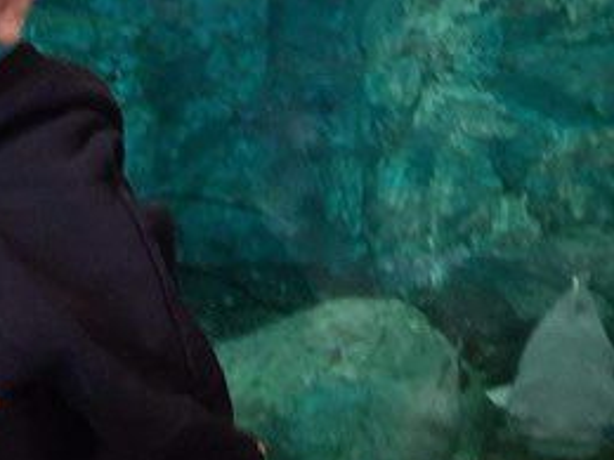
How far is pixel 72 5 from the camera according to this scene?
3980mm

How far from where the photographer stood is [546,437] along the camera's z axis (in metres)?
4.06

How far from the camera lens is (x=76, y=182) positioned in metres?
1.12

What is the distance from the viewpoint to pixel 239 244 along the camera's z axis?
4.34m

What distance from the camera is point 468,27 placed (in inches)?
163

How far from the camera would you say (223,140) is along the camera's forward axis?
422 cm

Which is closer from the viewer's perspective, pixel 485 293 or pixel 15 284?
pixel 15 284

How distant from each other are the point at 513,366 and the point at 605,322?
0.38 m

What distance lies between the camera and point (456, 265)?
429 centimetres

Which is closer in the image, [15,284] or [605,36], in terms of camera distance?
[15,284]

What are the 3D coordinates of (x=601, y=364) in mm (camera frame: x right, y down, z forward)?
(970, 446, 4019)

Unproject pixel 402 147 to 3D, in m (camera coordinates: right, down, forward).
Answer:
(0.34, -0.30, 4.24)

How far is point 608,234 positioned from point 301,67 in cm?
126

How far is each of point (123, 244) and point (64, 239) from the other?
6cm

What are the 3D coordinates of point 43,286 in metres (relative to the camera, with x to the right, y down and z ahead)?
(-0.25, 0.05, 1.07)

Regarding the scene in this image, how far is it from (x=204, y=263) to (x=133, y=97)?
703mm

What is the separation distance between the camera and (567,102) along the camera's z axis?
4.27m

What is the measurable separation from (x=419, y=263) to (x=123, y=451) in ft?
10.7

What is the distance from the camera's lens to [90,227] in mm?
1110

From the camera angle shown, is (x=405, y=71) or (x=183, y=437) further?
(x=405, y=71)

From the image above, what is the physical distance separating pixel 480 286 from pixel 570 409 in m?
0.53
